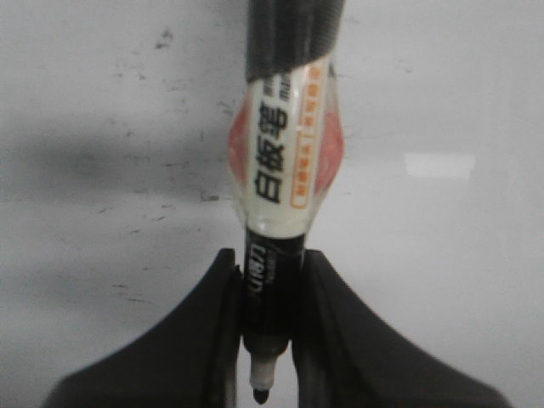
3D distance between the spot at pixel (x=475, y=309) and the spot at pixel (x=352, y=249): 85 mm
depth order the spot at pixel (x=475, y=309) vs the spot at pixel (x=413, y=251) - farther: the spot at pixel (x=475, y=309)
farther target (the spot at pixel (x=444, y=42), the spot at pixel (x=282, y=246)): the spot at pixel (x=444, y=42)
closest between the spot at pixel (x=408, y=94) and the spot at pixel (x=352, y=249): the spot at pixel (x=408, y=94)
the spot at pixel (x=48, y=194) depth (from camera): 176 mm
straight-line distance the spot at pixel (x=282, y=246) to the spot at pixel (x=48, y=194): 130 mm
